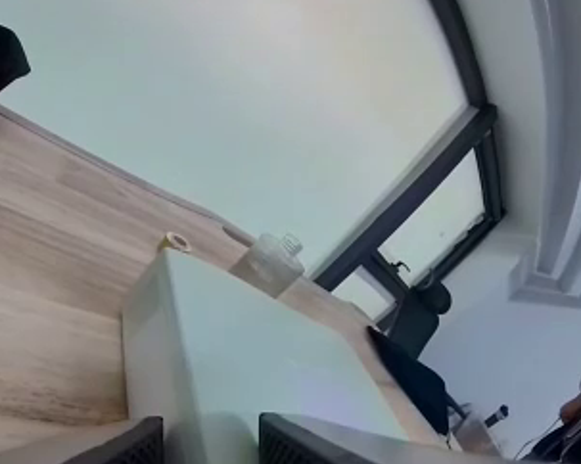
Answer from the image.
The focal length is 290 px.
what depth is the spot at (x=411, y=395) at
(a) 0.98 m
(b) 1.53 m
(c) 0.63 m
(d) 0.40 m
c
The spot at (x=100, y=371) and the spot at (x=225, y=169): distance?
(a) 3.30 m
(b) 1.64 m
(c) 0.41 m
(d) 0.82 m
d
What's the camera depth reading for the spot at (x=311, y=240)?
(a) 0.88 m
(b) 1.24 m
b
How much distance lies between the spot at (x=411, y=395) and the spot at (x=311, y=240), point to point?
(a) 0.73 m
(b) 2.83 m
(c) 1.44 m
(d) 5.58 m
a
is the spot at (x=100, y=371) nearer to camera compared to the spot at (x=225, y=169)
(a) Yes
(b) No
a
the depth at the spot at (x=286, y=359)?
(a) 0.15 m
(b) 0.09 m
a
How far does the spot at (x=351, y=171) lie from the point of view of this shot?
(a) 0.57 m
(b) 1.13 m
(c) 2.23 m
b
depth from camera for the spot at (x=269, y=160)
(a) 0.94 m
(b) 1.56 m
a
